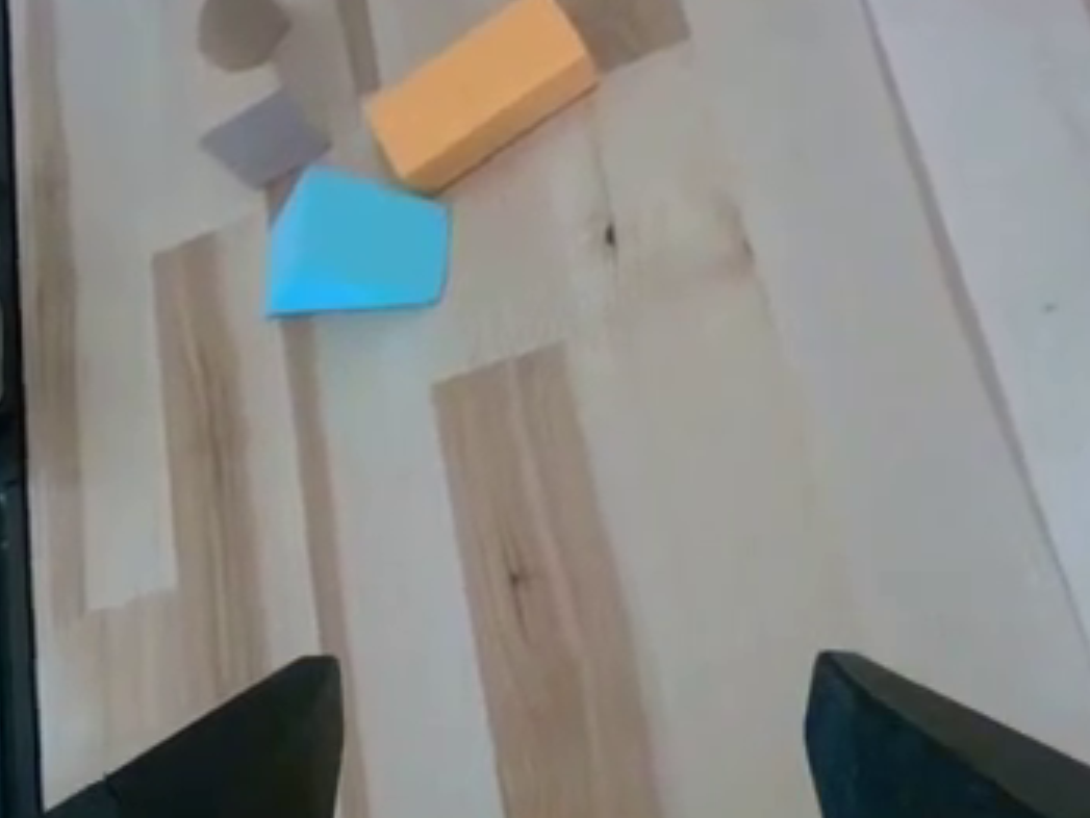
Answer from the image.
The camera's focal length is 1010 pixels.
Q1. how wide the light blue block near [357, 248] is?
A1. Looks like 5.1 cm.

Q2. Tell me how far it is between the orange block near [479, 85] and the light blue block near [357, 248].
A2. About 5.5 cm, straight-line.

